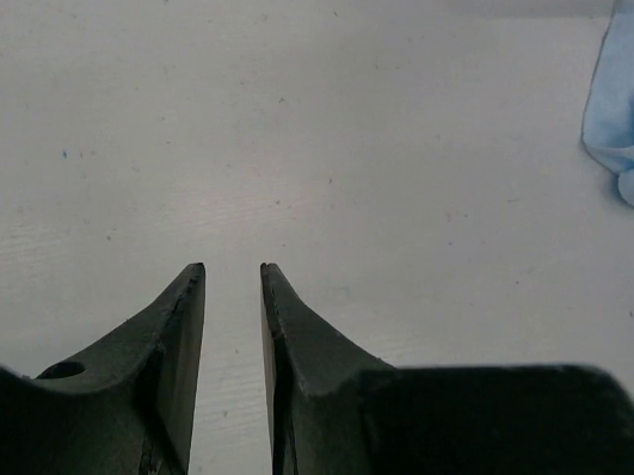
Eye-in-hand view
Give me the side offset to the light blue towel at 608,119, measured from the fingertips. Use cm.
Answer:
Right: 31.9 cm.
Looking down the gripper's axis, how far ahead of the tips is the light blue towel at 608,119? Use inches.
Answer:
9.3 in.
